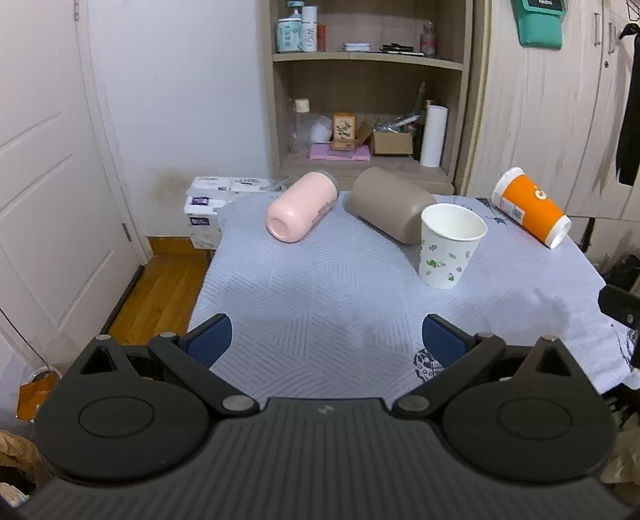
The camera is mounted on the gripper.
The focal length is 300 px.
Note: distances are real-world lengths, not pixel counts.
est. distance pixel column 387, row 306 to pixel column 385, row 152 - 626mm
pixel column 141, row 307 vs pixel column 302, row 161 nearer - pixel column 302, row 161
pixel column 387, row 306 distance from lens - 307mm
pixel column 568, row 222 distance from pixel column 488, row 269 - 180mm
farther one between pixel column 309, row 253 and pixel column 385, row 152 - pixel column 385, row 152
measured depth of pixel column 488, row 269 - 349mm
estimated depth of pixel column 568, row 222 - 348mm
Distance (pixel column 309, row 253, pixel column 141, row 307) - 1205mm
